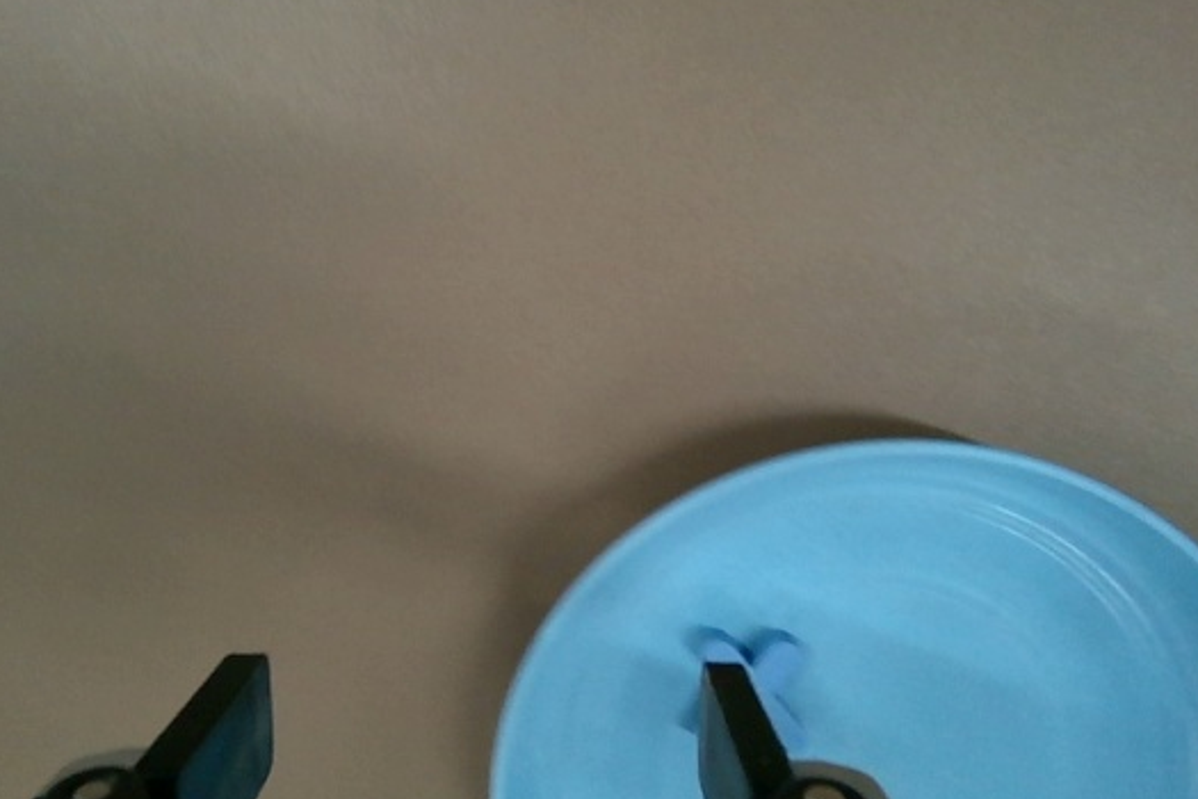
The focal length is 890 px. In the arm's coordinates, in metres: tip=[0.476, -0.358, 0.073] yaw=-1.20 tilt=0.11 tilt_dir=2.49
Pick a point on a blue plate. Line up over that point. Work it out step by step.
Blue plate: pixel (991, 603)
Going straight down, the gripper lands at: (531, 565)
Error right in the image ~ 0.121 m
Error up in the image ~ -0.007 m
Image right, in the arm's axes = (cos(yaw), sin(yaw)) = (cos(-1.20), sin(-1.20)) = (0.362, -0.932)
Image up, in the arm's axes = (-sin(yaw), cos(yaw)) = (0.932, 0.362)
Move = error right * image right + error up * image up = 0.121 * (0.362, -0.932) + (-0.007) * (0.932, 0.362) = (0.037, -0.115) m
Target = tip + move = (0.476, -0.358) + (0.037, -0.115) = (0.513, -0.473) m
Distance to move = sqrt(0.037**2 + (-0.115)**2) = 0.121 m
Lined up already (within 0.02 m)? 0.121 >= 0.02, so no
